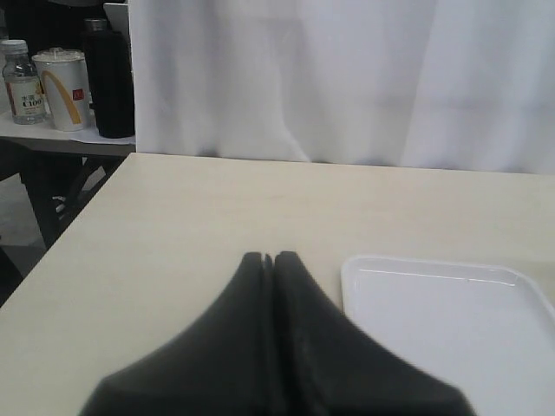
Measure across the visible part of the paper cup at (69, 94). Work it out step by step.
Actual size ≈ 15.0 cm
Edges: (55, 49), (80, 129)
Size in pixels = √((80 − 55)² + (129 − 49)²) = 84 px
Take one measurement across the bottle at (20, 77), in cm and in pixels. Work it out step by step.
Actual size ≈ 16.0 cm
Edges: (12, 39), (32, 124)
Size in pixels = √((32 − 12)² + (124 − 39)²) = 87 px
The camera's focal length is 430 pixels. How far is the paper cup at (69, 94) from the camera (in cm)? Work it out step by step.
Depth = focal length × actual size / size in pixels = 430 × 15.0 / 84 = 76.8 cm
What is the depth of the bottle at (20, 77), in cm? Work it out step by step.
Depth = focal length × actual size / size in pixels = 430 × 16.0 / 87 = 79.1 cm
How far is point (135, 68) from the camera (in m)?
0.628
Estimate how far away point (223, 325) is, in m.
0.078
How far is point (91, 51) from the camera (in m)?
0.722
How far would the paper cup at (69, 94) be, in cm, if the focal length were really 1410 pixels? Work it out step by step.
Depth = focal length × actual size / size in pixels = 1410 × 15.0 / 84 = 251.8 cm
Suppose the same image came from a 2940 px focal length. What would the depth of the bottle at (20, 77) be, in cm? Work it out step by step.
Depth = focal length × actual size / size in pixels = 2940 × 16.0 / 87 = 540.7 cm
